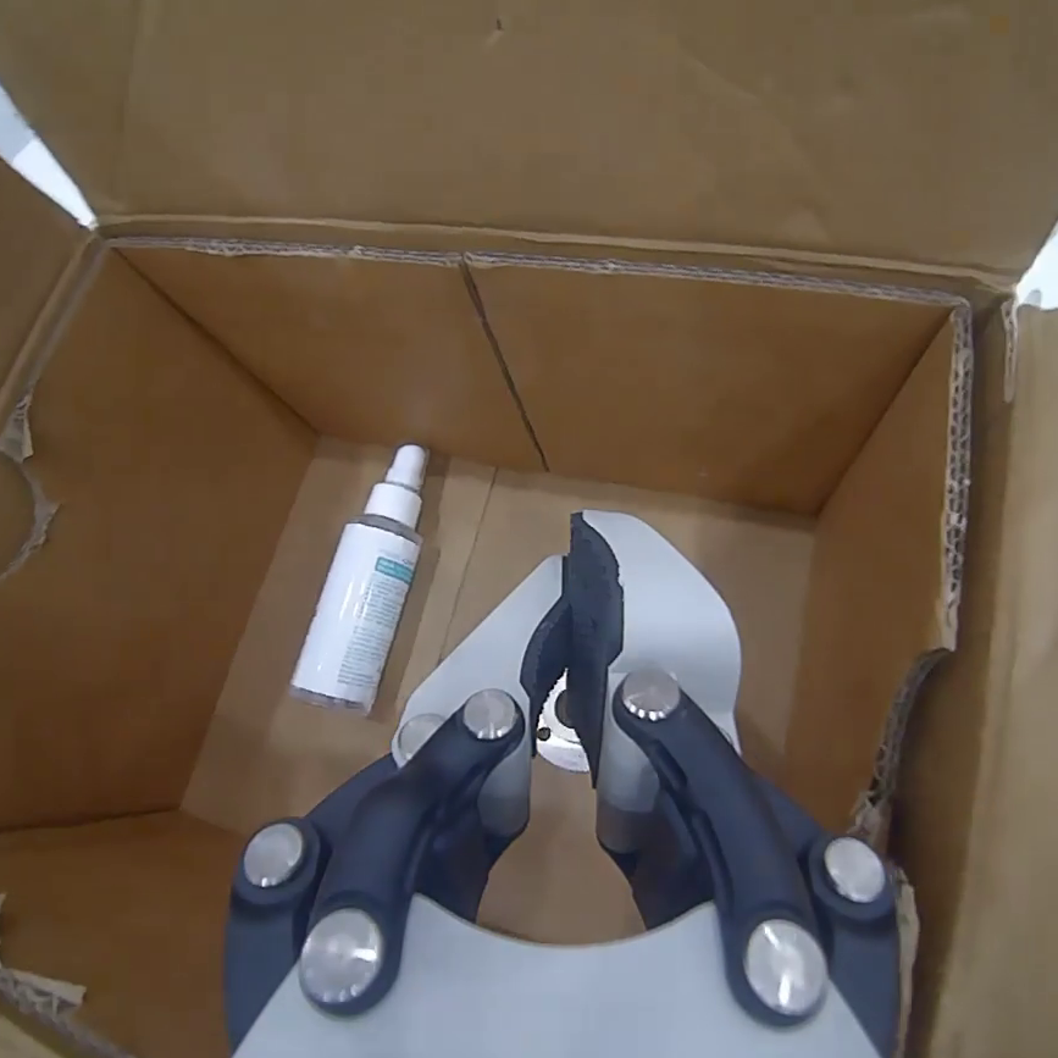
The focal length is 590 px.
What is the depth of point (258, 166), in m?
0.177
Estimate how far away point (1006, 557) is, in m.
0.122
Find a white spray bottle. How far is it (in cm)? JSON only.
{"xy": [352, 629], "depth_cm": 27.6}
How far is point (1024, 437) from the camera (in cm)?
12.8
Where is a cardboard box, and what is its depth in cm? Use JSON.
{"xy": [607, 226], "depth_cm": 16.4}
